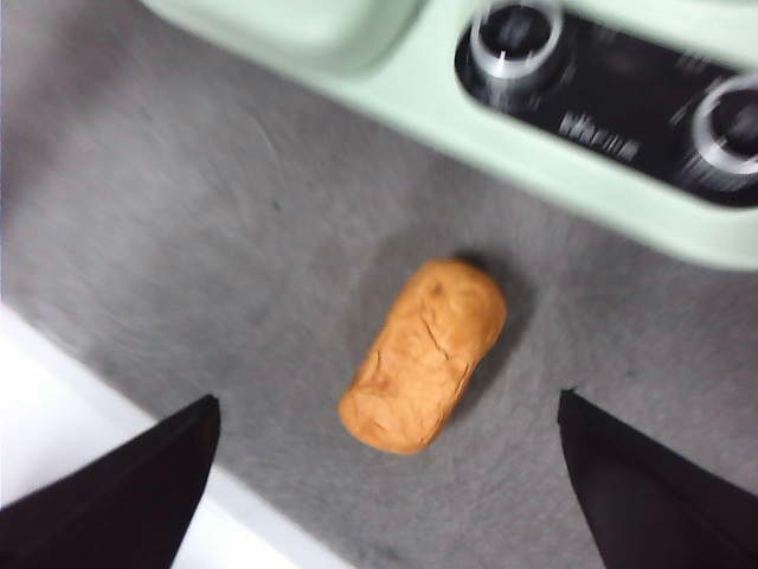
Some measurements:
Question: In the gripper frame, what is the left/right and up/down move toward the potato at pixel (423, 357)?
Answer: Right by 14 millimetres, down by 38 millimetres

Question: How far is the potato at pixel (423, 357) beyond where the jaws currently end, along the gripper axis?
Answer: Approximately 93 millimetres

